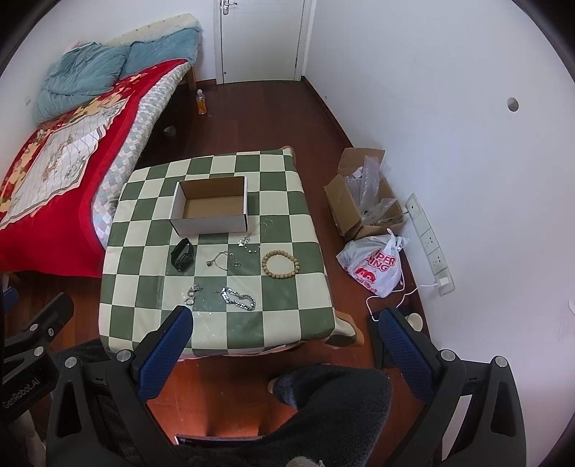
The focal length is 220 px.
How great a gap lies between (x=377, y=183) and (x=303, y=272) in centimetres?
76.9

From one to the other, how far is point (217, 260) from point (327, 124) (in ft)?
5.107

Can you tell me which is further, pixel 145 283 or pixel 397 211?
pixel 397 211

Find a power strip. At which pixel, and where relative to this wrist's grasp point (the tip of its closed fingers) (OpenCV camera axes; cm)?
(429, 241), offset (58.9, -4.9, 64.3)

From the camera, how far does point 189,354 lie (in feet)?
1.292

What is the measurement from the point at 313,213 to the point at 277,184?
540 mm

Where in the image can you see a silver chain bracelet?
[238,299]

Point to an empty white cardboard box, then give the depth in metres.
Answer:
[210,208], 0.548 metres

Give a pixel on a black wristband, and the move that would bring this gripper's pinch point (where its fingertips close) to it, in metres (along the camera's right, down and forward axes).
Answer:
(182, 254), offset (-0.244, -0.013, 0.352)

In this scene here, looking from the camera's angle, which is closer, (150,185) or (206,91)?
(150,185)

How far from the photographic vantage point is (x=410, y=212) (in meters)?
0.872

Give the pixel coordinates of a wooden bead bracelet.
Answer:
[280,264]

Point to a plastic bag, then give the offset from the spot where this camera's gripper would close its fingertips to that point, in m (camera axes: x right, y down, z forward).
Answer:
(373, 266), offset (0.342, 0.049, 0.683)

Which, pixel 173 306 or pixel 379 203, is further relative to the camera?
pixel 379 203

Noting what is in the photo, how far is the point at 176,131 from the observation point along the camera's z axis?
139.6cm

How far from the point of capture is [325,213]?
3.709 feet

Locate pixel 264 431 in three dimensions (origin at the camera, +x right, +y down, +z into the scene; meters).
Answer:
(-0.081, 0.724, 0.626)

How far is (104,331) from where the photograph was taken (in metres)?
0.365

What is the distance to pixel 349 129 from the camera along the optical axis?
4.323 feet

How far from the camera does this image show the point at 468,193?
53.8cm

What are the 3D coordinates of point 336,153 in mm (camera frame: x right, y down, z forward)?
(346, -612, 1386)

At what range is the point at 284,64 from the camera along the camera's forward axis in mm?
1792

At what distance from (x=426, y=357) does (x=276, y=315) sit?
39.7 centimetres
